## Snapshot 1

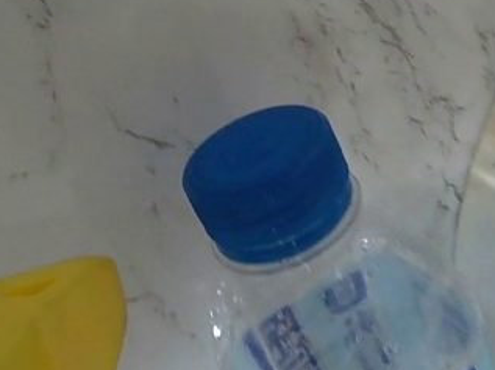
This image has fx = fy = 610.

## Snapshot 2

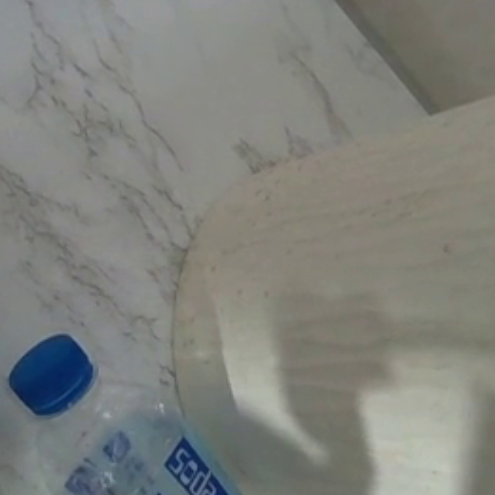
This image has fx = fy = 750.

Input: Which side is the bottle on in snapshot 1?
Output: Right
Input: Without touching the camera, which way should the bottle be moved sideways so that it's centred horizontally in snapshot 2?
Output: Right
